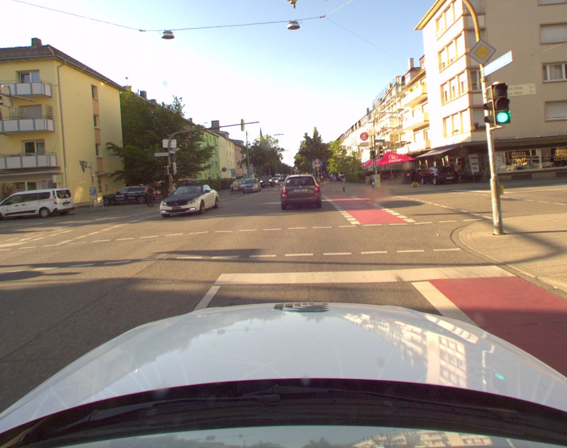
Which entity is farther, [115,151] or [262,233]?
[115,151]

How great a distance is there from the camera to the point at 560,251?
532 cm

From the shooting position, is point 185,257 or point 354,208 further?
point 354,208

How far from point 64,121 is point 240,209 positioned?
69.2 feet

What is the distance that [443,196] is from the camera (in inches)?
586

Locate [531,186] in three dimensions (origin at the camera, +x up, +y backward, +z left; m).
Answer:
(2.03, -17.58, -13.63)

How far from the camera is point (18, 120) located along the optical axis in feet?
82.6

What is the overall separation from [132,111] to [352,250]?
130 feet

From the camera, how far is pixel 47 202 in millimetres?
21356

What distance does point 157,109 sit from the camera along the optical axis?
30.9 metres

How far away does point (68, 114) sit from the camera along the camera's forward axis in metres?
27.5

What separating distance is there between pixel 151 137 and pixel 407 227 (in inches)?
1103

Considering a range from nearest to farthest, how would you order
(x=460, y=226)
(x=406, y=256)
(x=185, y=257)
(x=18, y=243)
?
(x=406, y=256) → (x=185, y=257) → (x=460, y=226) → (x=18, y=243)

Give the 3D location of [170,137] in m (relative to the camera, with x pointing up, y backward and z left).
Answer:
(7.90, -30.29, 10.40)

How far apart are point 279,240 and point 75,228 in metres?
9.94

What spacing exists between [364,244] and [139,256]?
15.0 ft

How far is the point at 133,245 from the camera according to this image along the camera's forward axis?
27.4 feet

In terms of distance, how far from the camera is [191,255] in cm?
656

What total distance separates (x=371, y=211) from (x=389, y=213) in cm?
96

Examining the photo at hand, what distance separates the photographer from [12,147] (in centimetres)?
2672

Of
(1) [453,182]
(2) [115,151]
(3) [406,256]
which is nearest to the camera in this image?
(3) [406,256]

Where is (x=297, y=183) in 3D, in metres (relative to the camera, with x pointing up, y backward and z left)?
(1.61, -13.06, -0.56)

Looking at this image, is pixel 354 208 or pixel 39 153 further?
pixel 39 153
